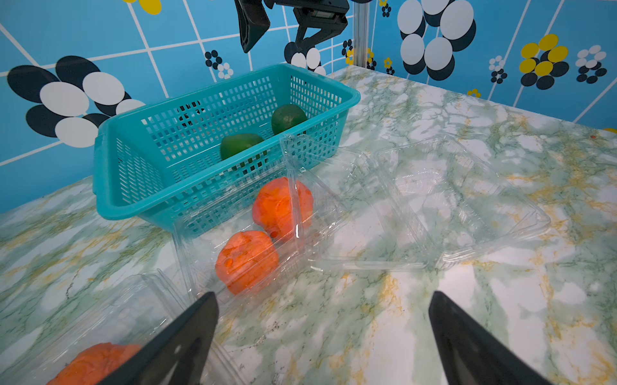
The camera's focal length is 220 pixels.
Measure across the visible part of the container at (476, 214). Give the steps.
True size ≈ 21.8 cm
Edges: (427, 139), (500, 248)
Size in pixels = √((500 − 427)² + (248 − 139)²) = 131 px
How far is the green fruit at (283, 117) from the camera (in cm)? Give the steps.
True size ≈ 6.0 cm
Edges: (271, 123), (301, 109)
Size in pixels = √((301 − 271)² + (123 − 109)²) = 33 px
Distance = focal length × true size ÷ size in pixels = 220 × 6.0 ÷ 33 = 40.0 cm
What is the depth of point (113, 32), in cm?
39.1
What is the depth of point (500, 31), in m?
0.501
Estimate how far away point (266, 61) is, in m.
0.603
